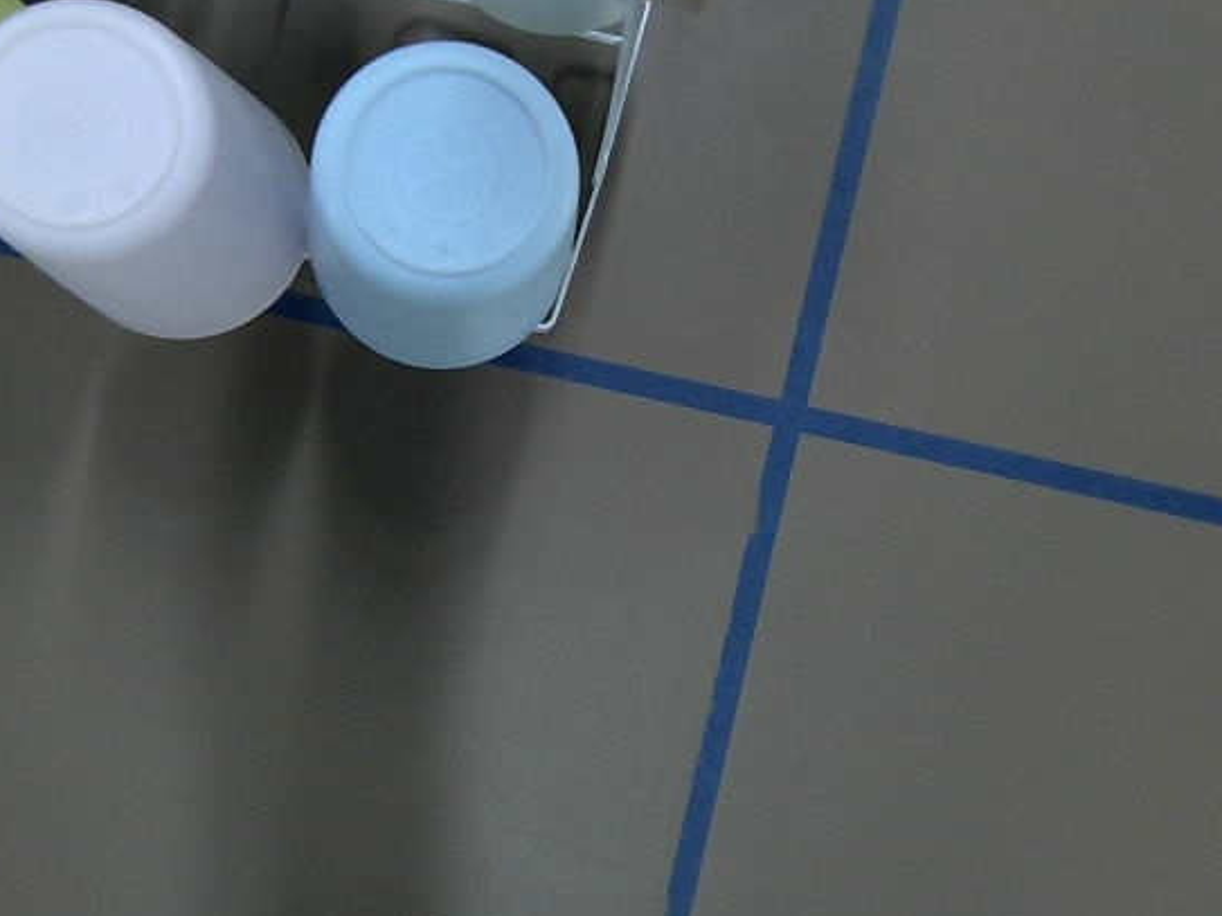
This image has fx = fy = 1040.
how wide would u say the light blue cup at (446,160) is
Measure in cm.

5.7 cm.

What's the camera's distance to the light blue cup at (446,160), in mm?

221 mm.

